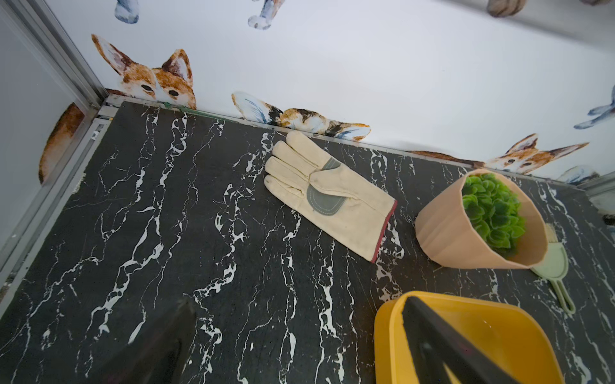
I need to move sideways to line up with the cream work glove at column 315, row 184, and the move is 2.5 centimetres to the right.
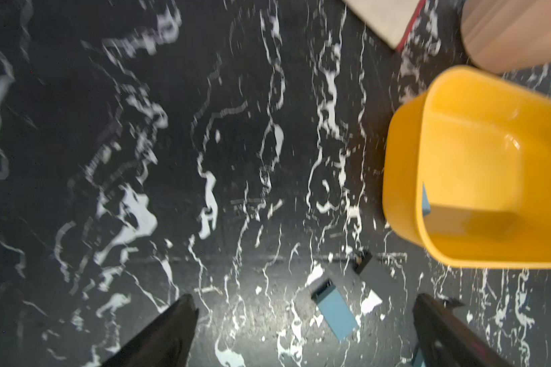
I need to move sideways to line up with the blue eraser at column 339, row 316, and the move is 3.1 centimetres to the right.
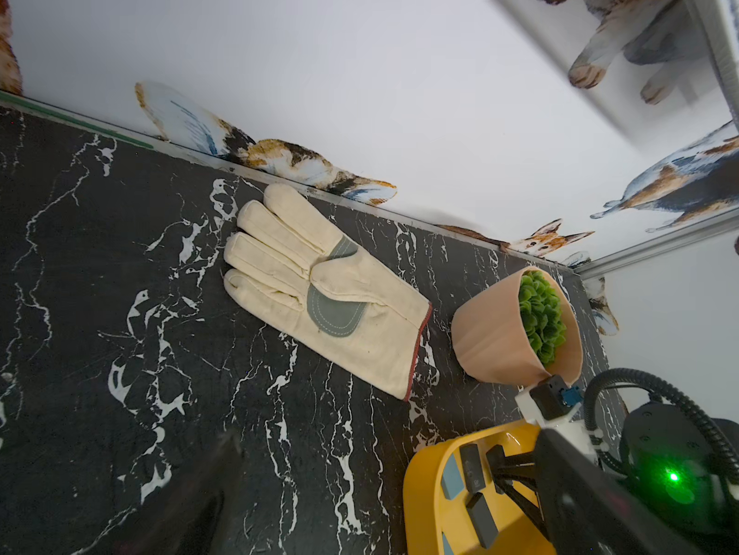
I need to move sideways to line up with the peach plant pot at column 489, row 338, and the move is 11.7 centimetres to the right.
